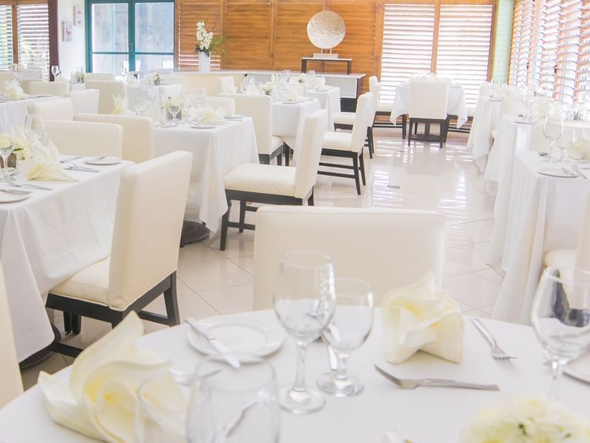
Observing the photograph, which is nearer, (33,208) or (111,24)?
(33,208)

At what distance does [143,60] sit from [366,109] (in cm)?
703

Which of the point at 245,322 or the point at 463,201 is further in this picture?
the point at 463,201

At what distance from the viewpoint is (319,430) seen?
3.23 feet

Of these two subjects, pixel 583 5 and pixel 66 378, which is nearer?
pixel 66 378

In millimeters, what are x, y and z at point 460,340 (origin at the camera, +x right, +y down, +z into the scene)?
(286, 208, 1209)

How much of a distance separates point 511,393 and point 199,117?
3.71 m

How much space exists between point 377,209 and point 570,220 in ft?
5.86

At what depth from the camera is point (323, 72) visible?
10.5m

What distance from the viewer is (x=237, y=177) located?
4175 millimetres

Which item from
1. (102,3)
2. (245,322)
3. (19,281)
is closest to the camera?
(245,322)

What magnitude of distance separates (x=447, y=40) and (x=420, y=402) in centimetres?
1028

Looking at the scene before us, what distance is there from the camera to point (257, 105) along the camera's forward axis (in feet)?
17.7

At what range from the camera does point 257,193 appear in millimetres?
4139

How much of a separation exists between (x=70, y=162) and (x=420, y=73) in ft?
28.7

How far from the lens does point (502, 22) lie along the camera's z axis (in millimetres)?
10303

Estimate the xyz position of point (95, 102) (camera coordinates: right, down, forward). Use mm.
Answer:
(-2239, -1335, 6801)

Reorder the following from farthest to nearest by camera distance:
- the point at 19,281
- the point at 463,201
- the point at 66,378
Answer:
the point at 463,201 > the point at 19,281 > the point at 66,378

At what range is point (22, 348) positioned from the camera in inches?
85.4

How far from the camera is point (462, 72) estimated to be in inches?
422

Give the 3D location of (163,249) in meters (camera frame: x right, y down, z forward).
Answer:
(-0.52, 0.11, 2.45)

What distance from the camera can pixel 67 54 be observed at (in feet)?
36.4

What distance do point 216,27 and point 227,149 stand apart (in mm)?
7386
